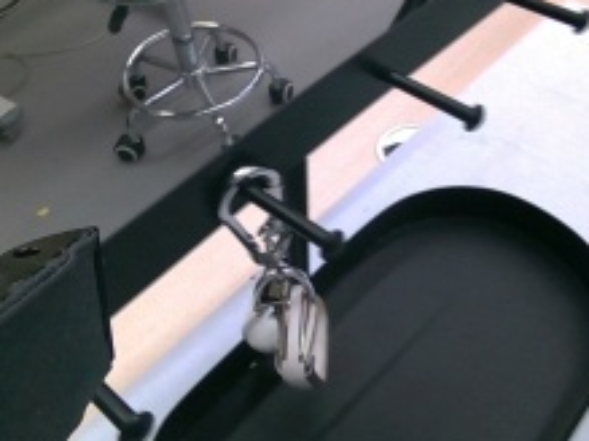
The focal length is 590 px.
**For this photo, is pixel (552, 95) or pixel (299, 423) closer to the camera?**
pixel (299, 423)

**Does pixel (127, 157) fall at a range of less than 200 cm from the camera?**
yes

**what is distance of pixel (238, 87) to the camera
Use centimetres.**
approx. 144.4 cm

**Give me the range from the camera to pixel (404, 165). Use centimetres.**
approx. 41.7 cm

